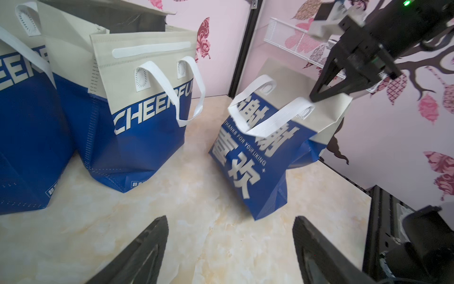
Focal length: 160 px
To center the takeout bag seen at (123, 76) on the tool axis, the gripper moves 13.1 cm to the left and 6.1 cm up.
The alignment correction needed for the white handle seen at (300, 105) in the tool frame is 12.5 cm to the right and 0.8 cm up.
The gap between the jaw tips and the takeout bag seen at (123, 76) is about 20.6 cm.
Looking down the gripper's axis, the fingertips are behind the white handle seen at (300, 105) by 20.6 cm.
